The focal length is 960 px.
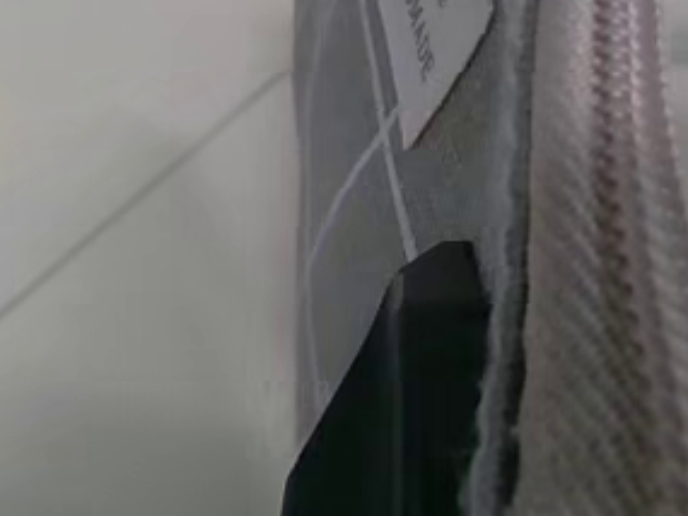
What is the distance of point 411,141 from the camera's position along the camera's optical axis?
115mm

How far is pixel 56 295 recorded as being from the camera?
24.1 cm

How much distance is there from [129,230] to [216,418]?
74 millimetres

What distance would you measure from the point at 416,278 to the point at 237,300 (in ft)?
0.492

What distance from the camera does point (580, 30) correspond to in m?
0.071

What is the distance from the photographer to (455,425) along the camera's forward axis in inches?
2.57

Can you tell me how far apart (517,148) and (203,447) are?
13.9 centimetres

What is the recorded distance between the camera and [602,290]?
60 mm

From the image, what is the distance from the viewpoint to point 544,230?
65mm

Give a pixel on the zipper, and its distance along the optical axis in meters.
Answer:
[619, 167], 0.064 meters

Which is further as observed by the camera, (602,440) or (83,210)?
(83,210)

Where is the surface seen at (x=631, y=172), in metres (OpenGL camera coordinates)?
(0.019, 0.006, -0.063)

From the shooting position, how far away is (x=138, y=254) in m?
0.246

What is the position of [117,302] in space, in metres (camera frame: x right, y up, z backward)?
(-0.054, -0.010, -0.235)

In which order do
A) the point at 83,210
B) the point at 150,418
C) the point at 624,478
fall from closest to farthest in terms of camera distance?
the point at 624,478, the point at 150,418, the point at 83,210

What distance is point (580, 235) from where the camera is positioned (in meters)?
0.062

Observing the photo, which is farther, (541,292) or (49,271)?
(49,271)
